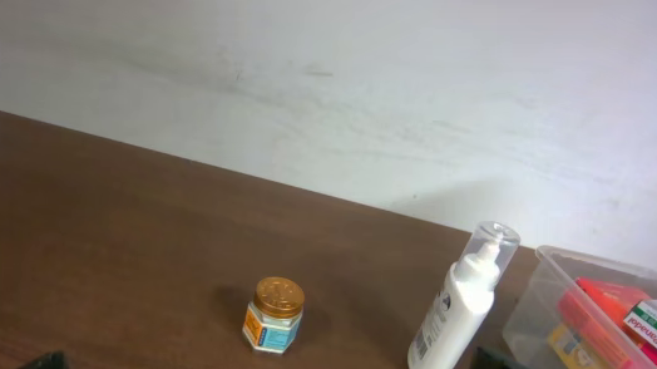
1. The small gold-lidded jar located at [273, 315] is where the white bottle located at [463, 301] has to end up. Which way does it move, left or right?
Left.
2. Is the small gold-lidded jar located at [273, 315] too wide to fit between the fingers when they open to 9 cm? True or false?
False.
